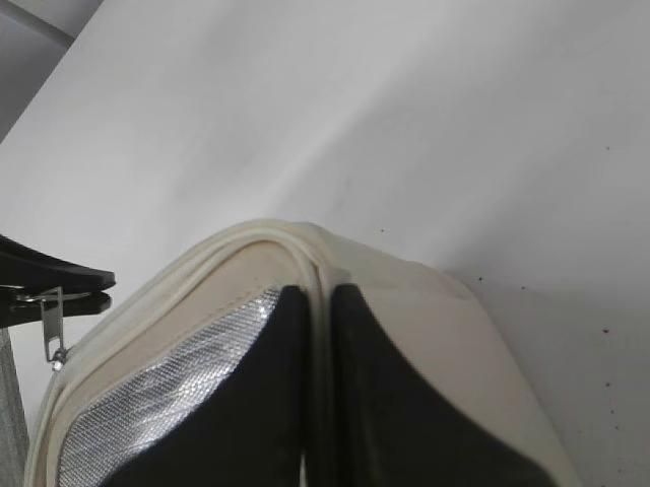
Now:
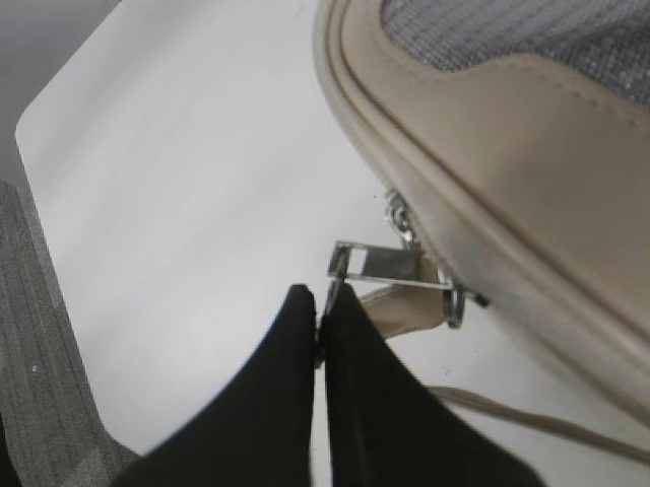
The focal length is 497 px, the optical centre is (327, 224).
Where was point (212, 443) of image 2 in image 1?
on the gripper
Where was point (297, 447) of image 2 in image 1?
on the gripper
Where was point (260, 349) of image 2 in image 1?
on the gripper
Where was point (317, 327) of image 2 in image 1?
on the gripper
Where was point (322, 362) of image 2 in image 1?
on the gripper
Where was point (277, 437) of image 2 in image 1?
on the gripper
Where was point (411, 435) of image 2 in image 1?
on the gripper
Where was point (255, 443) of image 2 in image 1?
on the gripper
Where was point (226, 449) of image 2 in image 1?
on the gripper
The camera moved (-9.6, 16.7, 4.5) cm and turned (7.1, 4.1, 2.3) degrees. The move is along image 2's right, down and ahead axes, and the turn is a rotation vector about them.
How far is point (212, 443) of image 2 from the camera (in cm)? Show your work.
Same point in image 1: it moves with the camera, so can't triangulate
Estimated depth: about 6.3 cm
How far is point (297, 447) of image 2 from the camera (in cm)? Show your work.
Same point in image 1: it moves with the camera, so can't triangulate
Estimated depth: about 6.2 cm
